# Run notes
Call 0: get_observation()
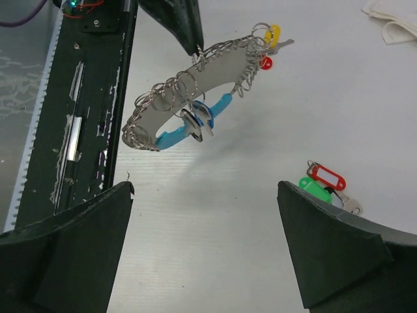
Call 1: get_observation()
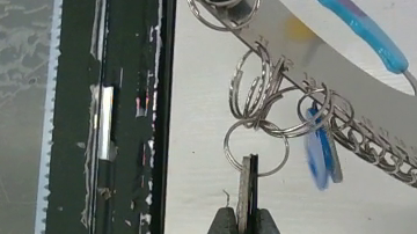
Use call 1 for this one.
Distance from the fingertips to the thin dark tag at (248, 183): 1.1 inches.
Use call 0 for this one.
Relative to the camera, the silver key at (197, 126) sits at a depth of 9.4 inches.
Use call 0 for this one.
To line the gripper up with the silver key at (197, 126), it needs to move 0.3 inches to the left.
